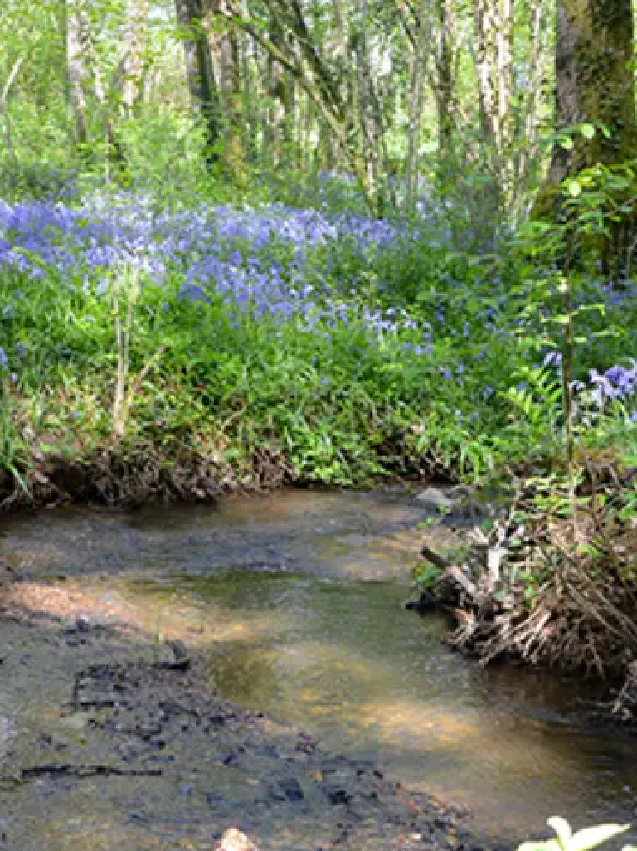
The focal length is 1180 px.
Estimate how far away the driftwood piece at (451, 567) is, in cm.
533.2
